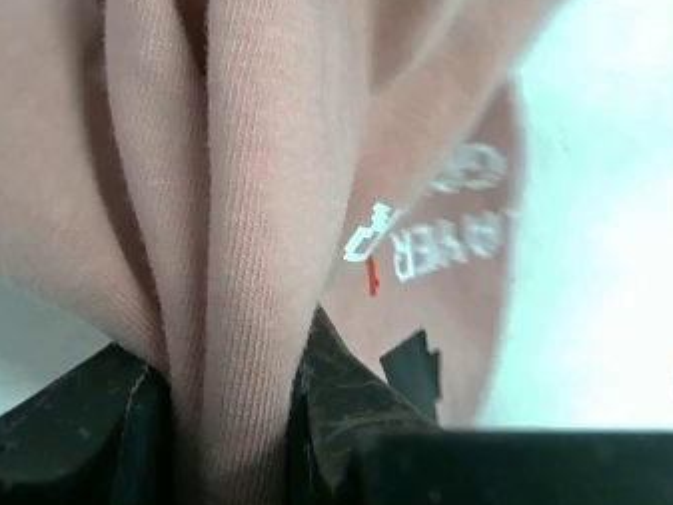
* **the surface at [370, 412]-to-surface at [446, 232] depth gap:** 13 cm.
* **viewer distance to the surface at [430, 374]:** 22 cm.
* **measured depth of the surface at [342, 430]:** 8 cm.
